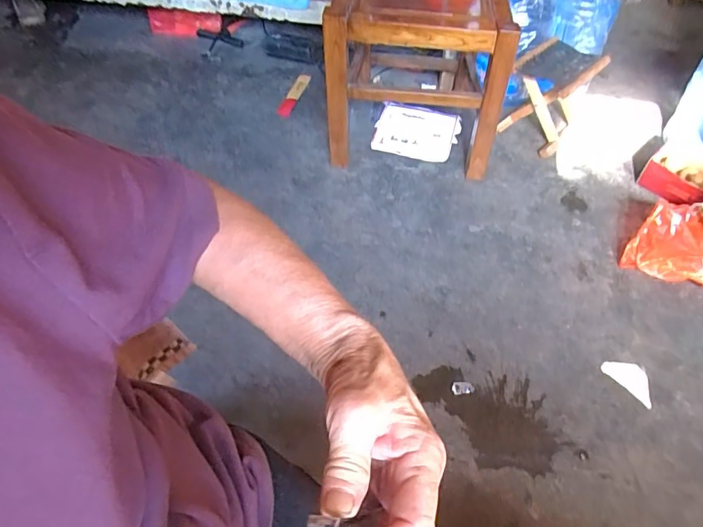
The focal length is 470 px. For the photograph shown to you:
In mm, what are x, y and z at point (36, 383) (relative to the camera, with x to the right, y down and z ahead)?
(-127, 49, 208)

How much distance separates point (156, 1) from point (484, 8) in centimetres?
100.8

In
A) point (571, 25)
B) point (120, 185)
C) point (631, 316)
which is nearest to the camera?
point (120, 185)

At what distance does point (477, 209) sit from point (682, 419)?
0.74 meters

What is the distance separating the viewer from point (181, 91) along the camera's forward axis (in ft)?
5.79

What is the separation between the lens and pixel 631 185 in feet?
4.64

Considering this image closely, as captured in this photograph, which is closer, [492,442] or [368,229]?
[492,442]

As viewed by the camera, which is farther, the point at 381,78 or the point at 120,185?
the point at 381,78

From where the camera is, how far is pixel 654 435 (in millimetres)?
954

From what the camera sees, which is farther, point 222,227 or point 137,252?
point 222,227

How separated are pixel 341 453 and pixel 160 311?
15.6cm

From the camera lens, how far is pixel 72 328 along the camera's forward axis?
238mm

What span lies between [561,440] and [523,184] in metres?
0.81

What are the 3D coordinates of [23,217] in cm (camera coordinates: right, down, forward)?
(-13.2, -1.9, 20.8)

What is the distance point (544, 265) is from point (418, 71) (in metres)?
0.88

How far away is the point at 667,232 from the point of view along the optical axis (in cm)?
115.7

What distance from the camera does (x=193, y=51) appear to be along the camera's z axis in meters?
1.78

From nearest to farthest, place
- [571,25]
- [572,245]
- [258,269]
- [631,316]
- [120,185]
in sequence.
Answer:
[120,185]
[258,269]
[631,316]
[572,245]
[571,25]

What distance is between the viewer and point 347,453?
0.756 feet

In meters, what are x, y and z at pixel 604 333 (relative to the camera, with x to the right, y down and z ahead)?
(0.632, 0.174, 1.108)

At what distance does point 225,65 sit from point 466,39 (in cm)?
97.8

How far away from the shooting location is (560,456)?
37.53 inches

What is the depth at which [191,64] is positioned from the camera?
5.846ft
